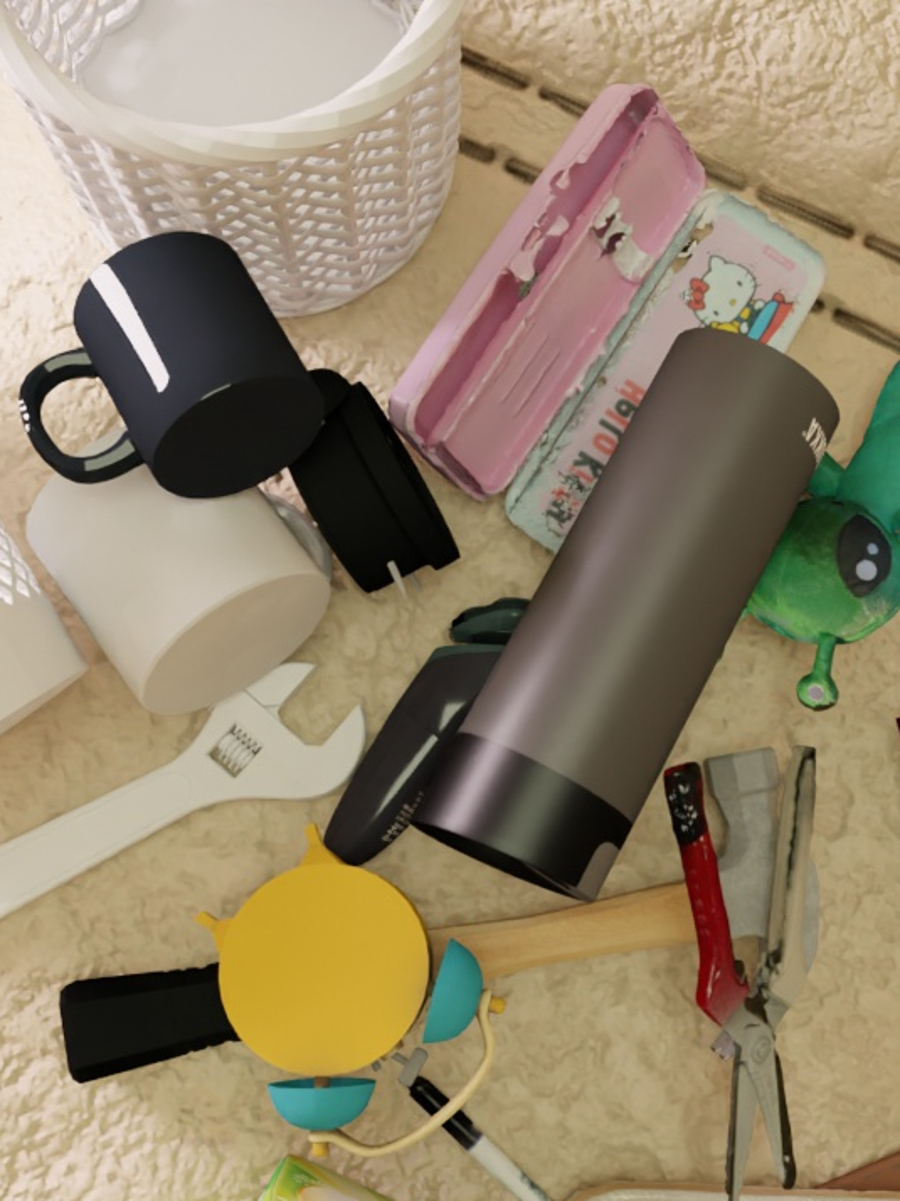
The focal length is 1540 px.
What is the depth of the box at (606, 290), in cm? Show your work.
Edges: (439, 474), (722, 191)
Actual size parallel to the image plane ≈ 18.8 cm
Size in the image = √((722 - 439)² + (474 - 191)²) = 400 px
Distance = focal length × actual size / size in the image = 1540 × 18.8 / 400 = 72.4 cm
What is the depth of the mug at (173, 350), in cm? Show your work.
Edges: (20, 400), (324, 400)
Actual size parallel to the image plane ≈ 11.9 cm
Size in the image = 324 - 20 = 304 px
Distance = focal length × actual size / size in the image = 1540 × 11.9 / 304 = 60.3 cm
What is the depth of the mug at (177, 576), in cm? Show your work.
Edges: (54, 475), (216, 705)
Actual size parallel to the image plane ≈ 12.1 cm
Size in the image = √((216 - 54)² + (705 - 475)²) = 281 px
Distance = focal length × actual size / size in the image = 1540 × 12.1 / 281 = 66.3 cm
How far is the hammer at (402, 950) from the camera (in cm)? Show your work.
Edges: (58, 998), (813, 874)
Actual size parallel to the image plane ≈ 33.7 cm
Size in the image = √((813 - 58)² + (998 - 874)²) = 765 px
Distance = focal length × actual size / size in the image = 1540 × 33.7 / 765 = 67.8 cm
